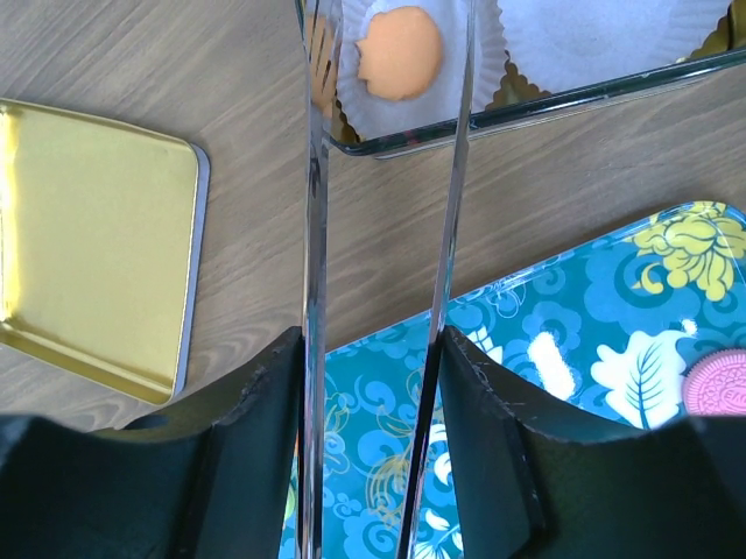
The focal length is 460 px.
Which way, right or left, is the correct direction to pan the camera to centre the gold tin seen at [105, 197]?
left
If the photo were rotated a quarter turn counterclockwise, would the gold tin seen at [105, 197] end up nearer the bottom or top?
bottom
